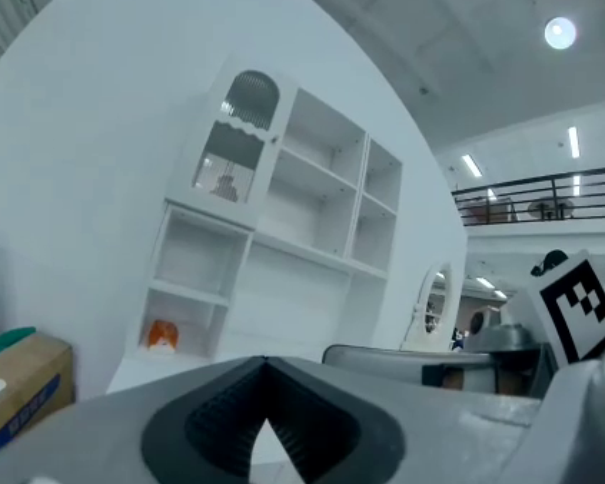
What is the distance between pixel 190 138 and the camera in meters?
0.561

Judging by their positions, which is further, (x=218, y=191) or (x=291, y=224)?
(x=291, y=224)

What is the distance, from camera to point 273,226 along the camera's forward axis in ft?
3.119

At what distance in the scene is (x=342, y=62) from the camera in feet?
4.147

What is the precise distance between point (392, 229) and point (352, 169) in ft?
1.141

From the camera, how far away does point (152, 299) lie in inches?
26.08

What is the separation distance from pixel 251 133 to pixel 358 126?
538 mm

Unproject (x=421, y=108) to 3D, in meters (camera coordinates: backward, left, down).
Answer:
(-4.343, -2.782, -3.000)

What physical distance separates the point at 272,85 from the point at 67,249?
0.984 m

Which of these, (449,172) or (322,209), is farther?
(449,172)

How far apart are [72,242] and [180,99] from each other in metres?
0.738

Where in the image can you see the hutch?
[273,226]

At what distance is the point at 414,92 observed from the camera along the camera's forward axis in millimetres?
4066

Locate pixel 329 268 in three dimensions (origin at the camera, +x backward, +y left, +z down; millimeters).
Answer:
(-1126, -142, 137)

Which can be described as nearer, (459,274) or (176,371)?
(176,371)

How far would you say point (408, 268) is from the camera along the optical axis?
1.508 meters

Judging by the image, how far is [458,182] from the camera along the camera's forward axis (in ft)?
17.332

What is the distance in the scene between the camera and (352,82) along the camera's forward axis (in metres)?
1.293
